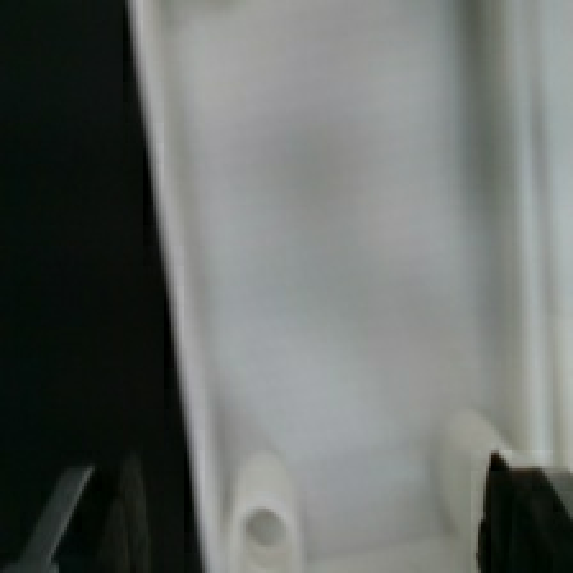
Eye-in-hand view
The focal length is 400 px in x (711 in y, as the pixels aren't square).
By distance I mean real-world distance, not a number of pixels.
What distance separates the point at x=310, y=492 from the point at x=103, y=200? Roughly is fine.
13 cm
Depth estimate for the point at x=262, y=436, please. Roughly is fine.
20 cm
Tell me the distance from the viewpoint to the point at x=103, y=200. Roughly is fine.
19 cm
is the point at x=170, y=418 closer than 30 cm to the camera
Yes
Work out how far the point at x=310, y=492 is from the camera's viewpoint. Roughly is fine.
20 cm
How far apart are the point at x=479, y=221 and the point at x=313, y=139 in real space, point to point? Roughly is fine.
8 cm
